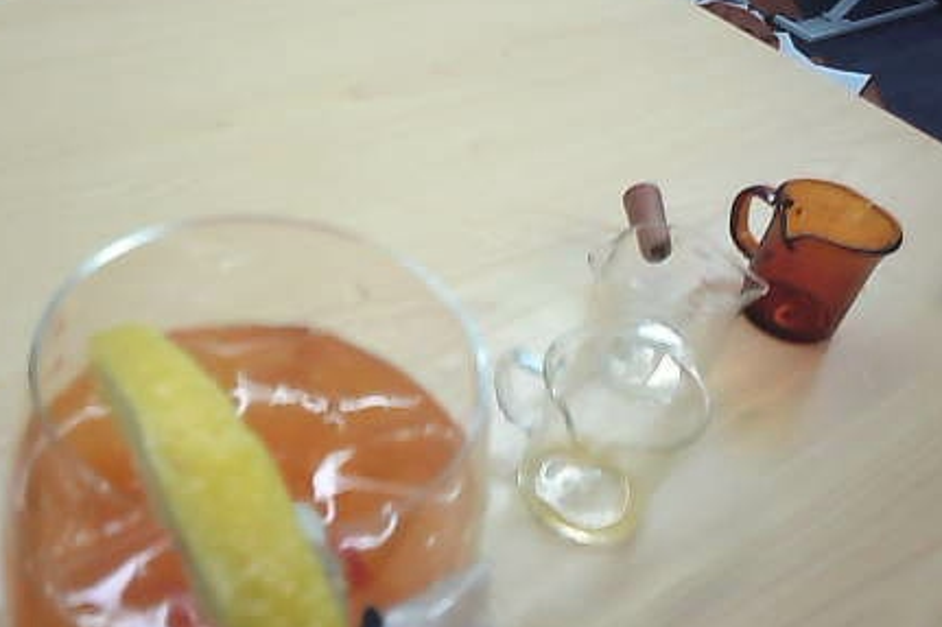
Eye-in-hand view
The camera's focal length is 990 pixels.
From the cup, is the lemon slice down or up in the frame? Down
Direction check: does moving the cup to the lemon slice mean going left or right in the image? Left
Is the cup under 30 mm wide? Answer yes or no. No
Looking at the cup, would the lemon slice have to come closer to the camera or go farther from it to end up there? Farther
